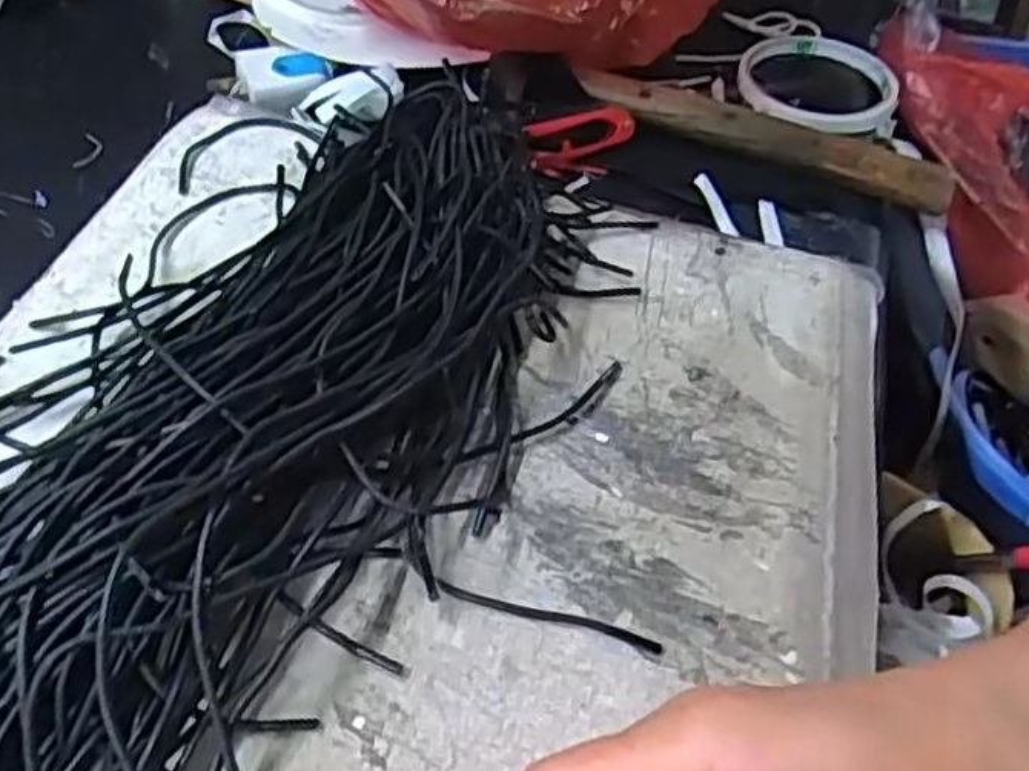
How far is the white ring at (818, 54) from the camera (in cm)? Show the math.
Edges: (739, 60), (897, 106)
Actual size ≈ 9.3 cm
Apparent size = √((897 - 739)² + (106 - 60)²) = 165 px
Focal length ≈ 1000 px
Depth = focal length × actual size / apparent size = 1000 × 9.3 / 165 = 56.4 cm
